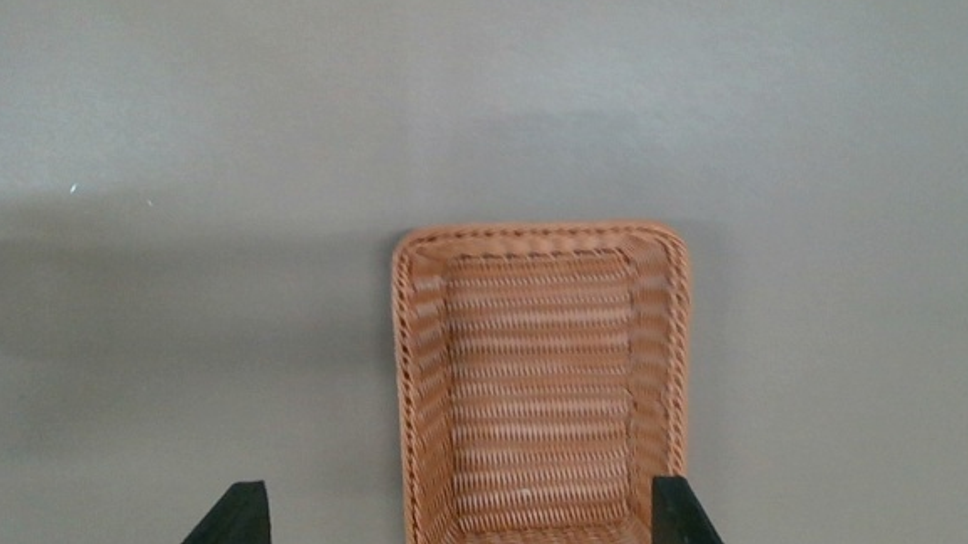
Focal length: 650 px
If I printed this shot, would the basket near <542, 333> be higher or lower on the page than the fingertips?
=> higher
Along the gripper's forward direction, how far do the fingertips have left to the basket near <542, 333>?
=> 434mm
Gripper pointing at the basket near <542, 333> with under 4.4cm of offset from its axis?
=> nope
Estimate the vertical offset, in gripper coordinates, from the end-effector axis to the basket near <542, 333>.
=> 65mm down
